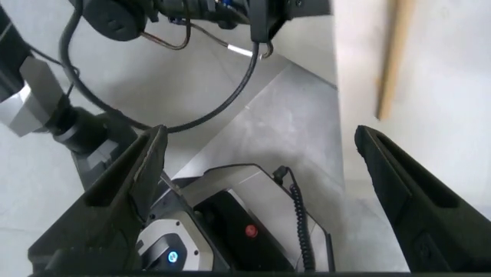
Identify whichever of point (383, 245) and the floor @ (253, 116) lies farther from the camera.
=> The floor @ (253, 116) is more distant.
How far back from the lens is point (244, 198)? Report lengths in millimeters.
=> Estimated at 628 mm.
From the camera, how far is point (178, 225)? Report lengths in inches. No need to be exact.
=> Looks like 16 in.
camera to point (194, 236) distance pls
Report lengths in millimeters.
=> It's roughly 407 mm from the lens.
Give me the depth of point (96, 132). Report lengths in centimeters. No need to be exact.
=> 47 cm from the camera.
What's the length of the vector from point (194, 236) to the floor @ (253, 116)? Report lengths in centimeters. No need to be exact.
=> It comes to 70 cm.
